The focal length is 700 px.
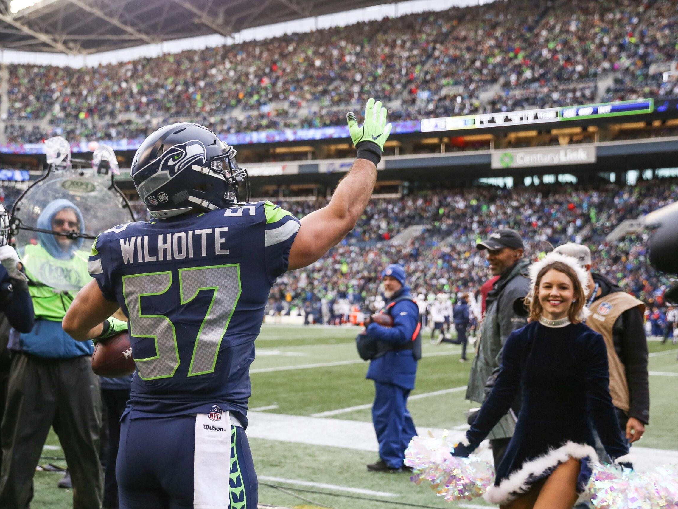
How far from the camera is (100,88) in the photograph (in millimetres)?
50928

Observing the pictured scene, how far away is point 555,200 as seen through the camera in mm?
34514

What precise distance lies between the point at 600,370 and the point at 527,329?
0.40 m

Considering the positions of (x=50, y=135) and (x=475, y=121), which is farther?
(x=50, y=135)

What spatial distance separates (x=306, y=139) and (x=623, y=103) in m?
16.5

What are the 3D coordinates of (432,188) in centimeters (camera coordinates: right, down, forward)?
(532, -378, 4027)

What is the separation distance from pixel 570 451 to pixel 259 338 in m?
18.0

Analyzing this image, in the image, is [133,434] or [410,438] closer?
[133,434]

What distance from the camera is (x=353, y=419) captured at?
868 cm

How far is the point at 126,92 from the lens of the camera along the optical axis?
49.5 meters

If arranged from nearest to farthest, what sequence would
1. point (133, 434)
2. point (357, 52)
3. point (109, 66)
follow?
point (133, 434)
point (357, 52)
point (109, 66)

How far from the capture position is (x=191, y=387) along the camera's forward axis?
6.98ft

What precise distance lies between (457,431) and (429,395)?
113 inches

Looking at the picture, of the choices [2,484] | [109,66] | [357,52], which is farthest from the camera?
[109,66]

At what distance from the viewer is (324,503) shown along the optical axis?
17.0ft

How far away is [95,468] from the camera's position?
13.9 feet

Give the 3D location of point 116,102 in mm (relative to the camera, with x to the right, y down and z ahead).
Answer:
(-15530, -10559, 49029)

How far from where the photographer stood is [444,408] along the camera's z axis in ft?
31.1

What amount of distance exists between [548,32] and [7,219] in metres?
37.7

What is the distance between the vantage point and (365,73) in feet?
136

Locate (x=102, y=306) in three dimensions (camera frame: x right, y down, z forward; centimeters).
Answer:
(-82, 18, 243)

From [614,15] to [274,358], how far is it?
98.5 ft

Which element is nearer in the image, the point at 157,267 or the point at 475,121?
the point at 157,267
